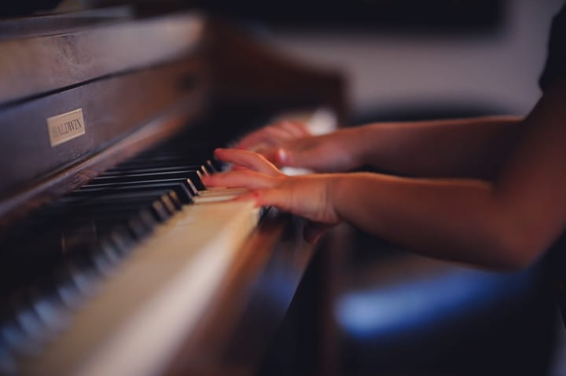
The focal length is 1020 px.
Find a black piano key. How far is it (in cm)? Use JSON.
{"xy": [136, 184], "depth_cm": 71.7}
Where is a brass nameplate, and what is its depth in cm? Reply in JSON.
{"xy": [65, 126], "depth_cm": 72.4}
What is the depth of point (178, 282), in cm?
54.2
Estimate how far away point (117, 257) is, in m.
0.58
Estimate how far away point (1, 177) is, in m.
0.64
